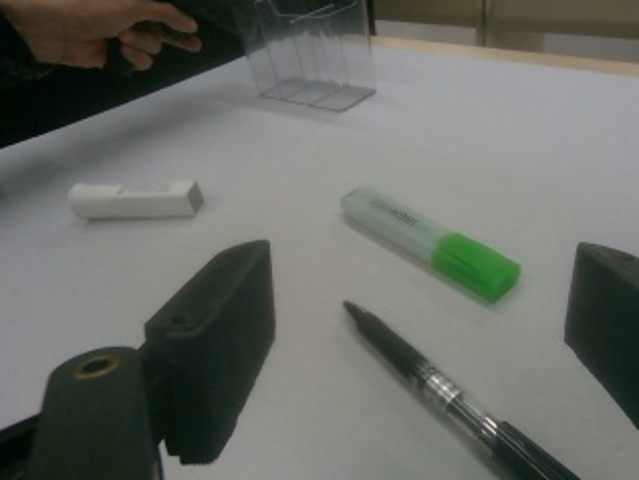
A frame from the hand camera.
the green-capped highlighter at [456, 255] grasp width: 0.022 m
